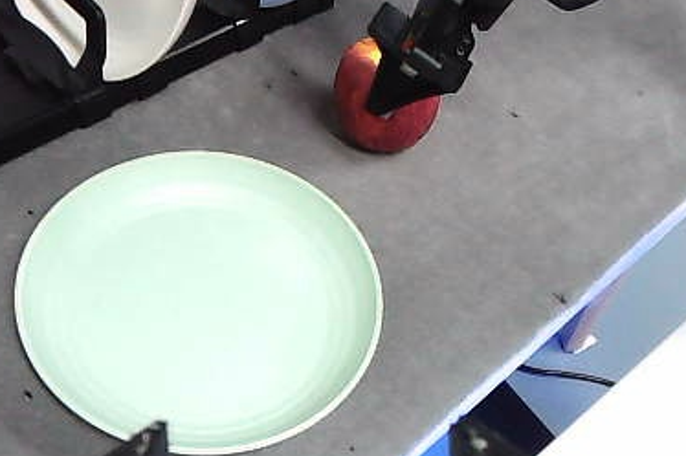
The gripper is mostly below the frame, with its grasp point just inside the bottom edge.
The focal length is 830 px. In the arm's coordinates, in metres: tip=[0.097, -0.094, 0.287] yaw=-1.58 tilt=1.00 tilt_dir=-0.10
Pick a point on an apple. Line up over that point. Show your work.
Apple: at (397, 130)
Spot straight below the gripper: below the picture
Offset right in the picture ≈ 0.091 m
Offset up in the picture ≈ 0.350 m
Picture right, in the arm's axes = (cos(yaw), sin(yaw)) = (cos(-1.58), sin(-1.58)) = (-0.009, -1.000)
Picture up, in the arm's axes = (-sin(yaw), cos(yaw)) = (1.000, -0.009)
Move = offset right × picture right + offset up × picture up = 0.091 × (-0.009, -1.000) + 0.350 × (1.000, -0.009) = (0.349, -0.094) m
Goal = tip + move = (0.097, -0.094) + (0.349, -0.094) = (0.446, -0.188) m
Distance to move = √(0.349² + (-0.094)²) = 0.361 m
Lined up before the move (within 0.02 m)? 0.361 ≥ 0.02, so no
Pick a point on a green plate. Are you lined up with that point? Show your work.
Green plate: at (199, 295)
Spot straight below the gripper: below the picture
Offset right in the picture ≈ -0.029 m
Offset up in the picture ≈ 0.219 m
Picture right, in the arm's axes = (cos(yaw), sin(yaw)) = (cos(-1.58), sin(-1.58)) = (-0.009, -1.000)
Picture up, in the arm's axes = (-sin(yaw), cos(yaw)) = (1.000, -0.009)
Move = offset right × picture right + offset up × picture up = -0.029 × (-0.009, -1.000) + 0.219 × (1.000, -0.009) = (0.219, 0.027) m
Goal = tip + move = (0.097, -0.094) + (0.219, 0.027) = (0.316, -0.067) m
Distance to move = √(0.219² + 0.027²) = 0.221 m
Lined up (within 0.02 m)? 0.221 ≥ 0.02, so no
